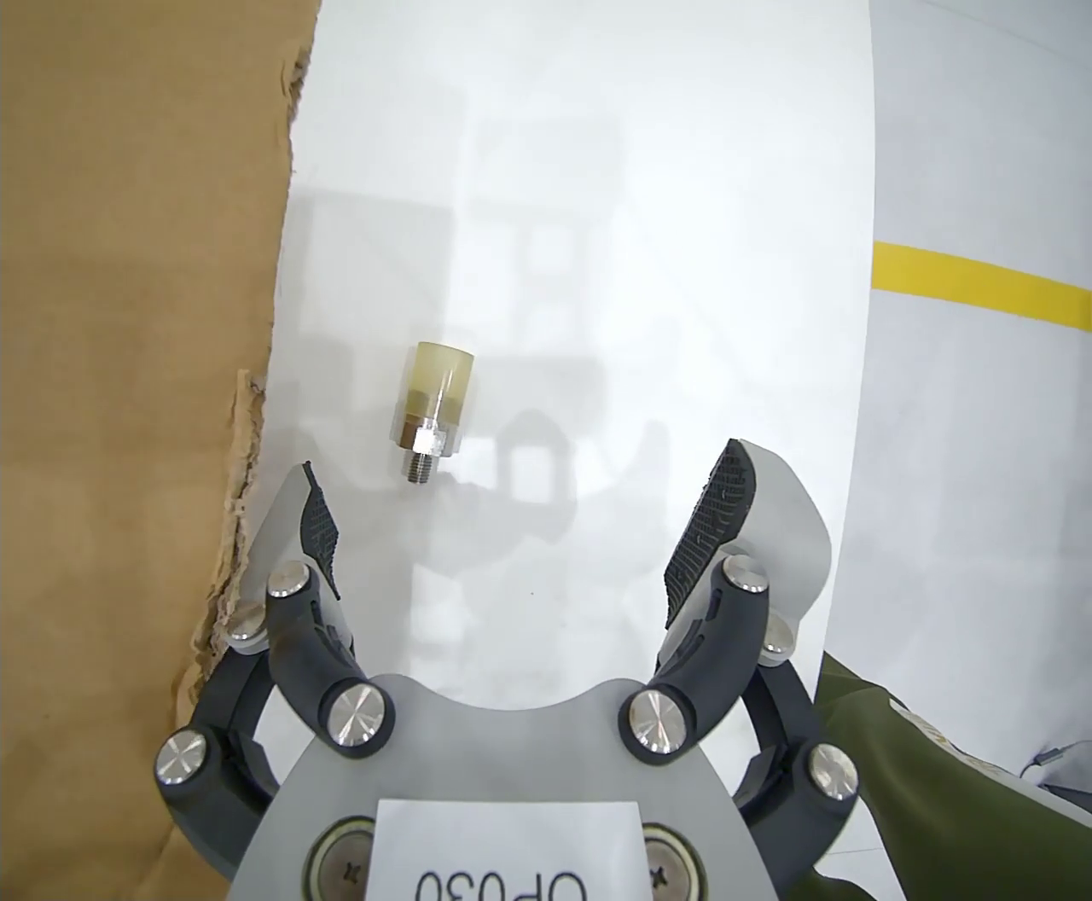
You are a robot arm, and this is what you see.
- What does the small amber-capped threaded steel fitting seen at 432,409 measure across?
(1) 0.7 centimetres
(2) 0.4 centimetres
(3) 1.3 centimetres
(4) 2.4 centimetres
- (4) 2.4 centimetres
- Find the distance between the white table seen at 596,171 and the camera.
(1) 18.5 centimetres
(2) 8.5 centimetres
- (1) 18.5 centimetres
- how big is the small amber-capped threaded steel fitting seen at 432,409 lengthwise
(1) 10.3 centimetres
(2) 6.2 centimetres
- (2) 6.2 centimetres
